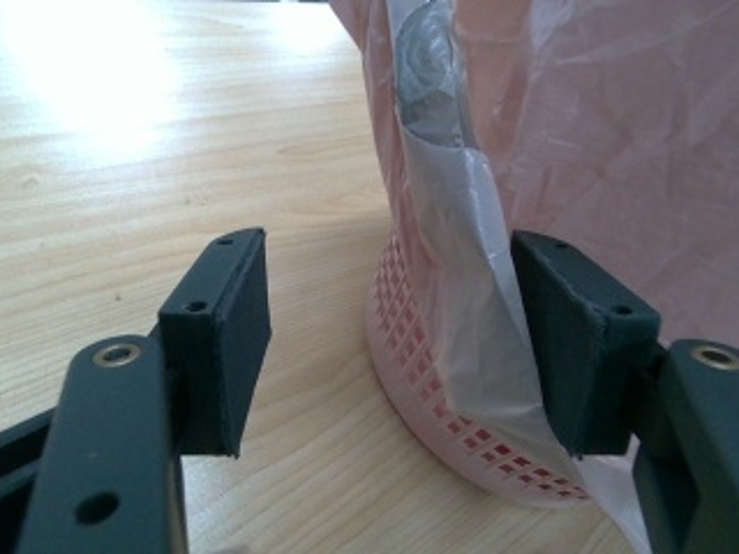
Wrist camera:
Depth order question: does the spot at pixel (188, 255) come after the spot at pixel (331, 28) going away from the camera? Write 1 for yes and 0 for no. 0
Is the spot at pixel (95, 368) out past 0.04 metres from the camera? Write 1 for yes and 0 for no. 1
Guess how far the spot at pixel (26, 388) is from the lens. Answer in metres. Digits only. 0.21
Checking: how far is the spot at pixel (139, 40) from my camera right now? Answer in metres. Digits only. 0.38
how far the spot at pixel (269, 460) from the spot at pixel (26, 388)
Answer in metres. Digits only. 0.11
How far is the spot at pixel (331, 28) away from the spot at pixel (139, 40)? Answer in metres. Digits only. 0.20
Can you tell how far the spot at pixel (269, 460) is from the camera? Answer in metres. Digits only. 0.22
